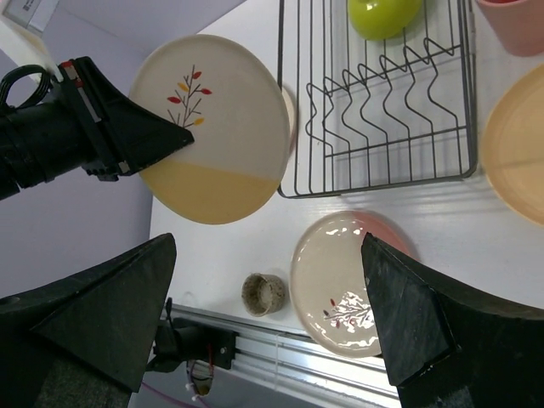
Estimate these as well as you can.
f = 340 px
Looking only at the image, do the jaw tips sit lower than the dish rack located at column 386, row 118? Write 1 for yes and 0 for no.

1

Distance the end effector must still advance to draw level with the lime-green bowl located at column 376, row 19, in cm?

~41.6 cm

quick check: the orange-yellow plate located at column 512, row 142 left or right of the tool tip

right

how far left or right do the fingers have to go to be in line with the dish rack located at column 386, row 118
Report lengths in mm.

right by 161 mm

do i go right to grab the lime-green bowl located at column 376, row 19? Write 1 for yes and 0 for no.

1

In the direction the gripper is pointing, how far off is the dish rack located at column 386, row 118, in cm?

~32.9 cm

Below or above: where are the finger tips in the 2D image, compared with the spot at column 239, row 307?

above

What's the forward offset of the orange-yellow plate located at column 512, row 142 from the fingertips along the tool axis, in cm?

~21.7 cm

